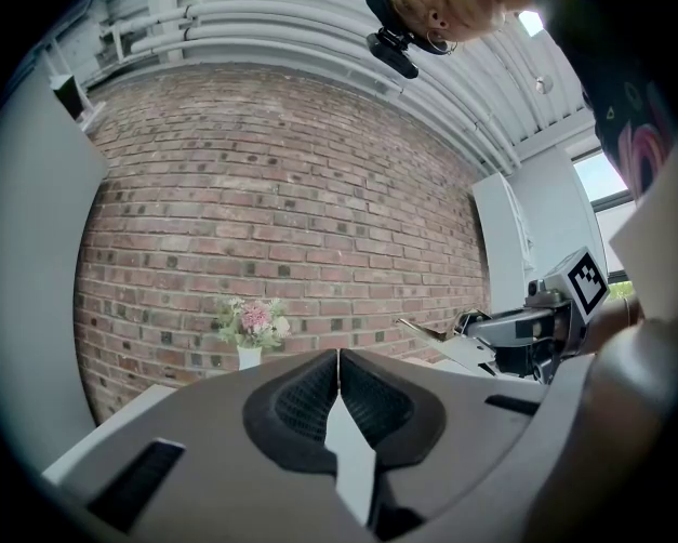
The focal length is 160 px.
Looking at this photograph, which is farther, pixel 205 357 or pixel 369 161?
pixel 369 161

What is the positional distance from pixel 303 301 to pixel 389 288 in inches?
14.16

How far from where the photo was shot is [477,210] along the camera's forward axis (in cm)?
118.8

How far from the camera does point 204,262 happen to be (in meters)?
0.425

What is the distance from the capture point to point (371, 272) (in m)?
0.642

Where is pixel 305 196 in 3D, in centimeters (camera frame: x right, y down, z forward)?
(-12.6, -28.4, 57.9)

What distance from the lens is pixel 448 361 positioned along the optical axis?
2.255 feet

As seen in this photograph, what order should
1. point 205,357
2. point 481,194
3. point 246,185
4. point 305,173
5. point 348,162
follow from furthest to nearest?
point 481,194 → point 348,162 → point 305,173 → point 246,185 → point 205,357

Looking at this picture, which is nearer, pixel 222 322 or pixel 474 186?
pixel 222 322

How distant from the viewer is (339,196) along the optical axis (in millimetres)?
635

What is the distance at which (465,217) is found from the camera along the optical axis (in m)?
1.050

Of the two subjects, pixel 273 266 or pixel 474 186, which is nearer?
pixel 273 266

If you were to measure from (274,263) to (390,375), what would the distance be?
0.498 m

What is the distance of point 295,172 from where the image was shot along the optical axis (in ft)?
1.895

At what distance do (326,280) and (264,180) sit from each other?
43.6 cm

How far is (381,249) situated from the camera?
2.220 ft

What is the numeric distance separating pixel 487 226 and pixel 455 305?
2.397ft

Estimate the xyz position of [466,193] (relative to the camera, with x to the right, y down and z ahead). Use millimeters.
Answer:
(1131, -695, 1156)

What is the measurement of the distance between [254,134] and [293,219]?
44.6 centimetres

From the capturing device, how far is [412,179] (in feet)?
2.784

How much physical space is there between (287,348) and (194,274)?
1.236 ft

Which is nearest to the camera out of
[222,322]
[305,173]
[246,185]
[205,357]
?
[222,322]

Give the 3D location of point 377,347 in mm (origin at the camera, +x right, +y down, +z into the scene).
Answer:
(155, 304, 610)
